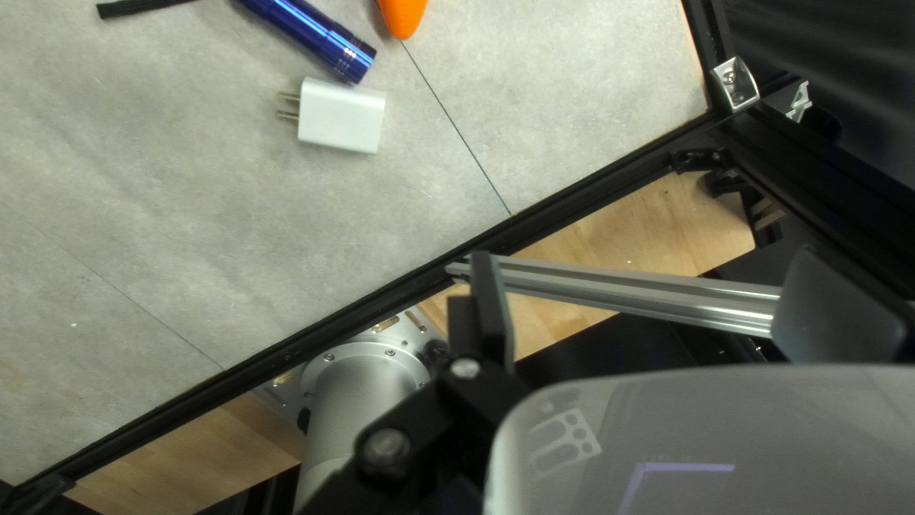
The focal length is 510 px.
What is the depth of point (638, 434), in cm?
7.3
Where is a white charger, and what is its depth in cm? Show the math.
Position in the image: (338, 117)
Edge pixels: (324, 145), (335, 84)
Apparent span = √((335 - 324)² + (145 - 84)²) = 62 px
Real span ≈ 3.8 cm
Distance = focal length × real span / apparent span = 510 × 3.8 / 62 = 31.3 cm
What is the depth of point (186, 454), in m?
0.541
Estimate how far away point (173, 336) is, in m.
0.449
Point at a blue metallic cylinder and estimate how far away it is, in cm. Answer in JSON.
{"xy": [335, 56], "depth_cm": 30.9}
